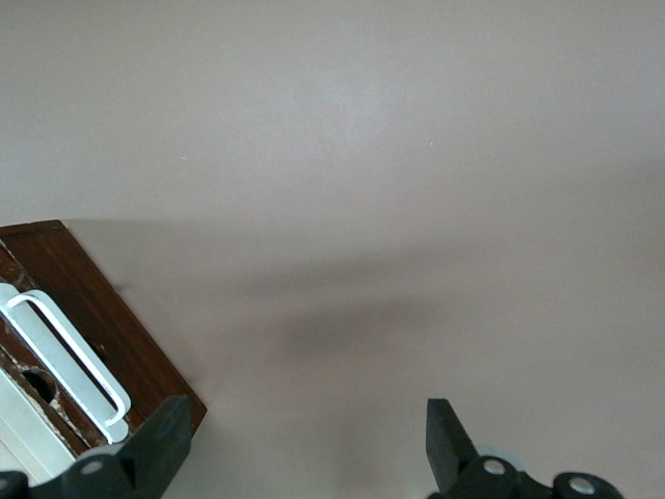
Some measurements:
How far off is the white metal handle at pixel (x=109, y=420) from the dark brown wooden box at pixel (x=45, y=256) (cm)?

Roughly 22 cm

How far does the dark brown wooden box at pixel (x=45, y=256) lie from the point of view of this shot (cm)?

Roughly 50 cm

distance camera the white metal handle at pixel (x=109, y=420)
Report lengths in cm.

Roughly 44 cm

